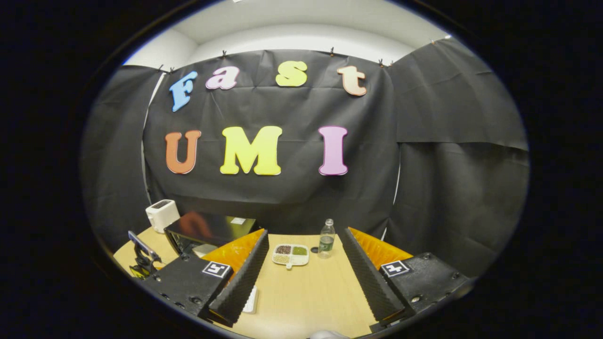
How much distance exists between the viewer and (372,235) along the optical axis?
0.82 meters

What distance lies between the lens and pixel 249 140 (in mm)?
731

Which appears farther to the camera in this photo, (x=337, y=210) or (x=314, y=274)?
(x=337, y=210)

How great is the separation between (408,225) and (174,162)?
1415 millimetres

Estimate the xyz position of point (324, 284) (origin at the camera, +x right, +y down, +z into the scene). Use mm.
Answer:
(82, 468, 405)

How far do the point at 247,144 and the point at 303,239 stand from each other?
2.124 ft

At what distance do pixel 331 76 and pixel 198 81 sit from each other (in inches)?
35.12

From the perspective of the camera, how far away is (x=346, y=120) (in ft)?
2.43

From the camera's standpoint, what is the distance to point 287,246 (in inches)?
26.11

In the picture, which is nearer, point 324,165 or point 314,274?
point 314,274

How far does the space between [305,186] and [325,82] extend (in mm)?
702

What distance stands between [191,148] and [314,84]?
82.1cm

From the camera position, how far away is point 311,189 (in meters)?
0.77

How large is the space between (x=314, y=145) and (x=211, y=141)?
55.8cm

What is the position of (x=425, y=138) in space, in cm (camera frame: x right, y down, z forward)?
(61.8, -19.4, 54.8)

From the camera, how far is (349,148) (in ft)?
2.48

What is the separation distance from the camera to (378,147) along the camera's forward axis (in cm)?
77.8

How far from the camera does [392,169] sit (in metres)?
0.77

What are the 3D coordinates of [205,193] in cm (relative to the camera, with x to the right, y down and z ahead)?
(-52.6, 12.9, 68.8)

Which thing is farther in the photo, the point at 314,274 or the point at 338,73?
the point at 338,73

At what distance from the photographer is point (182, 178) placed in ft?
2.19
